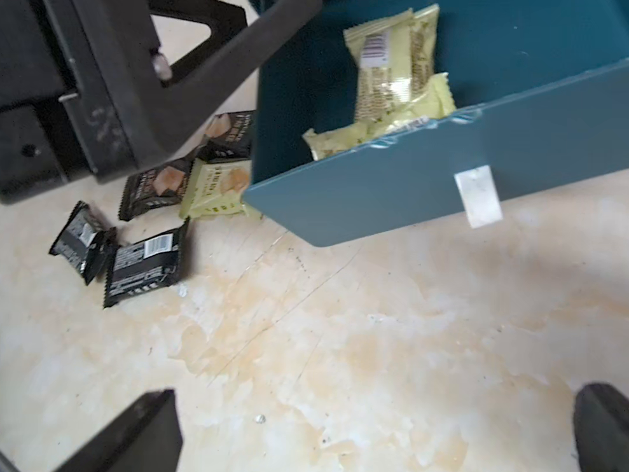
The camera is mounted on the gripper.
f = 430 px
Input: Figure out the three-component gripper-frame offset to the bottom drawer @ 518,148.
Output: Right 5.8cm / up 2.2cm / forward 9.7cm
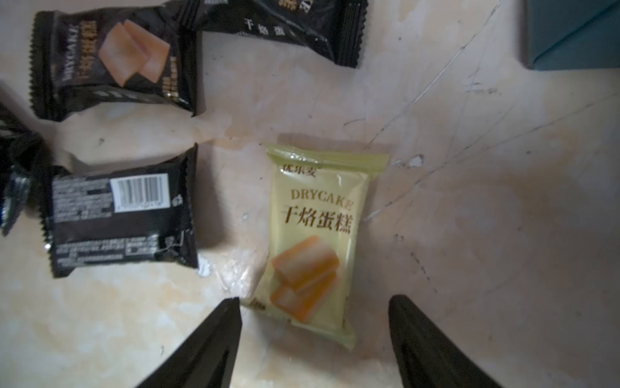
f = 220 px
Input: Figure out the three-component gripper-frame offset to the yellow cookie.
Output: Right 0.3cm / up 3.1cm / forward 1.2cm
